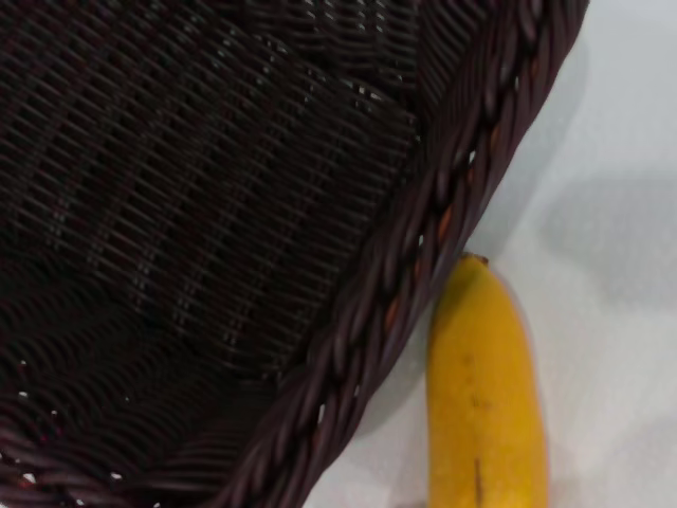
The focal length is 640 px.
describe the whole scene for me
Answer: A dark brown woven basket with a braided rim fills the left and upper part of the view, and the part of its inside that shows is empty. A yellow banana with a few dark marks lies just outside the rim at the lower right, cut off by the bottom of the frame. Both are on a white surface with soft grey shadows.
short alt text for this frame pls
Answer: Banana beside an empty dark woven basket
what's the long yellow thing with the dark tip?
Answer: It's a banana.
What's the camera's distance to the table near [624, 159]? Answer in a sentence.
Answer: The picture puts the table near [624, 159] at a depth of 10.9 in.
